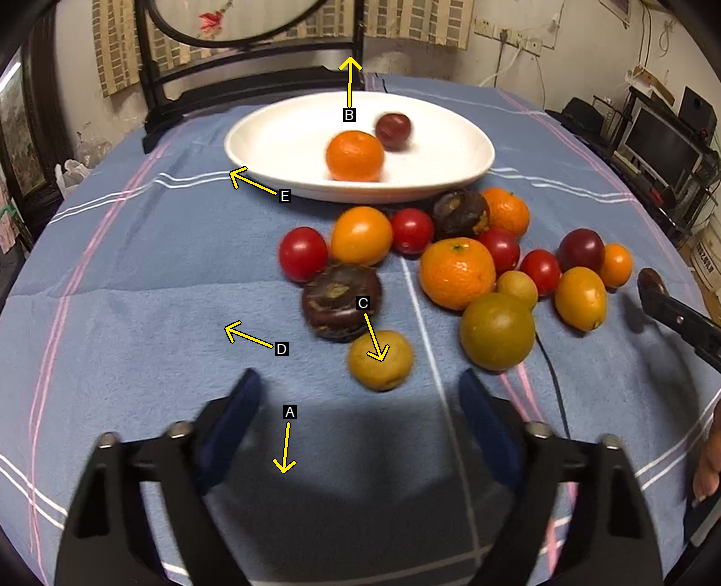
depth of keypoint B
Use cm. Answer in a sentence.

In this image, the depth of keypoint B is roughly 79.6 centimeters.

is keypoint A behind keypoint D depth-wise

No.

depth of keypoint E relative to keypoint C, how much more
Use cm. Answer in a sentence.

The distance from the camera to keypoint E exceeds that to keypoint C by 12.1 centimeters.

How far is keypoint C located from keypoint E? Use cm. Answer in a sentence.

The distance from keypoint C to keypoint E is 23.0 centimeters.

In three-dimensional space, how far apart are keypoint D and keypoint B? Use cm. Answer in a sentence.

The distance separating keypoint D and keypoint B is roughly 111.9 centimeters.

